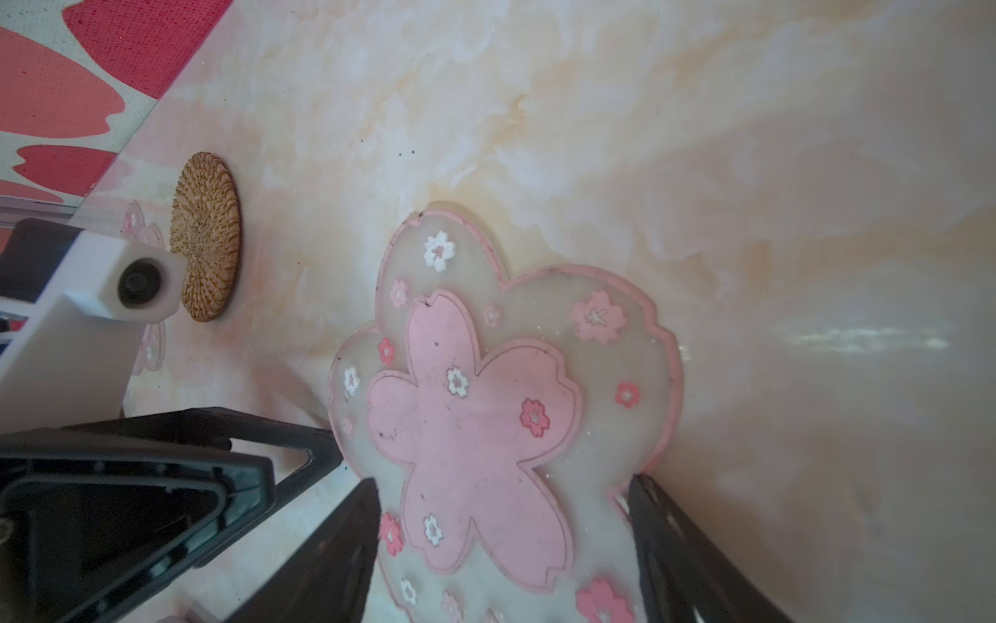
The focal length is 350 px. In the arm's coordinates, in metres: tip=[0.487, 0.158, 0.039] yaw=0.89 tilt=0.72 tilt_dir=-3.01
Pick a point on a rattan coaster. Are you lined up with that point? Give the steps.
Rattan coaster: pixel (205, 228)
Where the gripper would land if lowered vertically: (536, 463)
Offset right in the picture ≈ -0.244 m
Offset up in the picture ≈ 0.096 m
Picture right, in the arm's axes = (cos(yaw), sin(yaw)) = (cos(0.89), sin(0.89)) = (0.629, 0.777)
Picture up, in the arm's axes = (-sin(yaw), cos(yaw)) = (-0.777, 0.629)
Move = offset right × picture right + offset up × picture up = -0.244 × (0.629, 0.777) + 0.096 × (-0.777, 0.629) = (-0.228, -0.129) m
Target = tip + move = (0.487, 0.158) + (-0.228, -0.129) = (0.259, 0.029) m
Distance to move = √((-0.228)² + (-0.129)²) = 0.262 m
Lined up (within 0.02 m)? 0.262 ≥ 0.02, so no
